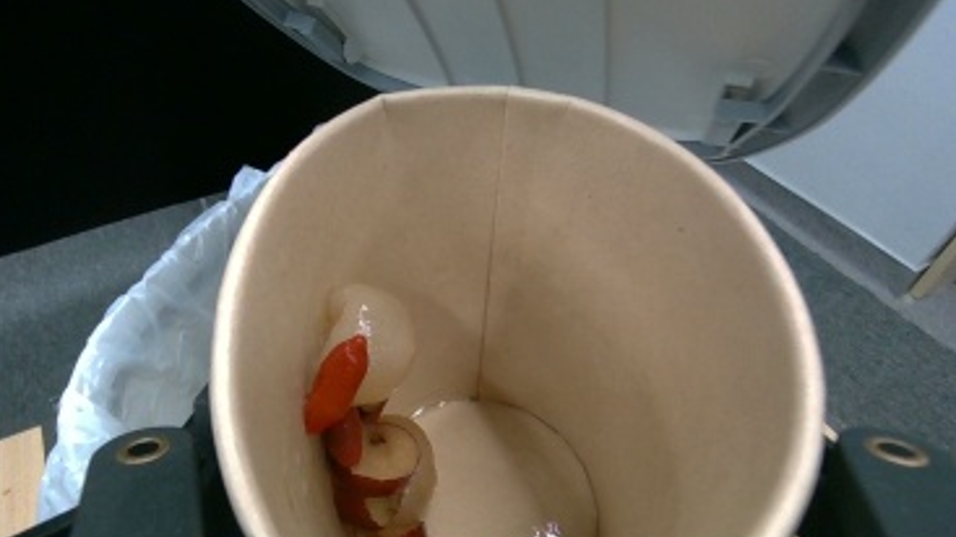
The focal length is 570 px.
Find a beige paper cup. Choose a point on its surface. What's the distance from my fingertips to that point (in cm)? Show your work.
Where the fingertips would meet: pixel (478, 335), depth ≈ 11.2 cm
Beige paper cup: pixel (579, 261), depth ≈ 12.9 cm
Ahead = object depth - fingertip depth = 12.9 - 11.2 = 1.7 cm
Right of the fingertips ≈ 2.4 cm
Down from the fingertips ≈ -1.6 cm
Distance = √(ahead² + right² + down²) = √(1.7² + 2.4² + (-1.6)²) = 3.3 cm
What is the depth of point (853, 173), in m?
1.332
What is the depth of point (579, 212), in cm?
11.9
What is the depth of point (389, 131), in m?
0.104
